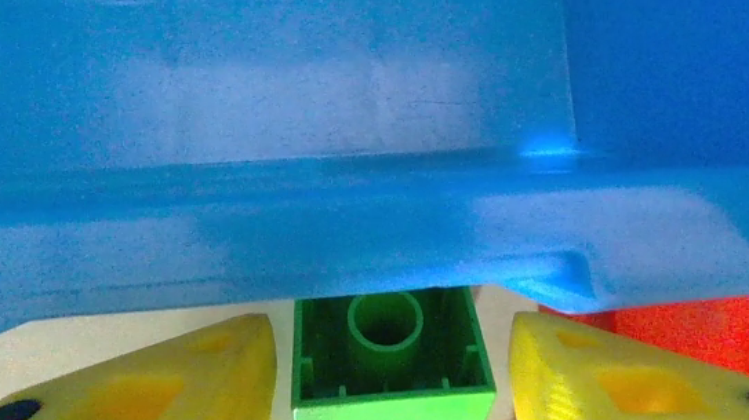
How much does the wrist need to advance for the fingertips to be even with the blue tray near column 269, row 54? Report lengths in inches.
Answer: 1.6 inches.
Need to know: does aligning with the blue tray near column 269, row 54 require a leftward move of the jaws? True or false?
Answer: True.
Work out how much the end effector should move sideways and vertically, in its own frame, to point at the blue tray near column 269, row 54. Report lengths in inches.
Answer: Left: 1.0 inches, up: 1.5 inches.
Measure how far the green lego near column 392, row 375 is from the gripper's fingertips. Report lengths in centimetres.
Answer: 0.6 centimetres.
